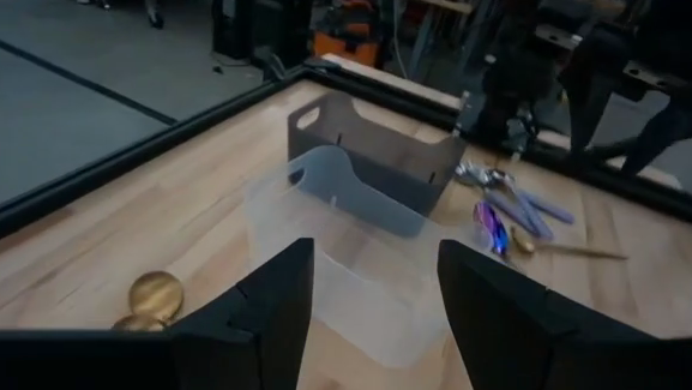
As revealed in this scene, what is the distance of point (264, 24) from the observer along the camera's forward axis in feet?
9.27

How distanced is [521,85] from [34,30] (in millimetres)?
3404

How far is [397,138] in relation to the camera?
53.7cm

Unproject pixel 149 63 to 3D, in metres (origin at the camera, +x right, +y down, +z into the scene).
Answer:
(-1.372, -0.921, 2.689)

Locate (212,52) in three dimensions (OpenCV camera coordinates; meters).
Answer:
(-1.052, -1.129, 3.055)

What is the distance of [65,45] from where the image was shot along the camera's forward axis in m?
2.64

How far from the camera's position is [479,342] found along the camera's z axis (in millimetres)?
81

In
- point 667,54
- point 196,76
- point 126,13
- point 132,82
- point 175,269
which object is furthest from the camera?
point 126,13

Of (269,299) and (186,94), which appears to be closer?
(269,299)

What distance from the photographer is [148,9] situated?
3186mm

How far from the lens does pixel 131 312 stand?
0.998 feet

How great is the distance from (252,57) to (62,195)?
288.1cm

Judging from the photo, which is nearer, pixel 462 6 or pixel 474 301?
pixel 474 301

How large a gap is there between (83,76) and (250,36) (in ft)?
3.82

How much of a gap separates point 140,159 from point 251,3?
108.52 inches

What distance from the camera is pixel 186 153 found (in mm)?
490

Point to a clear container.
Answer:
[356,287]

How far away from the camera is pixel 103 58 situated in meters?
2.60
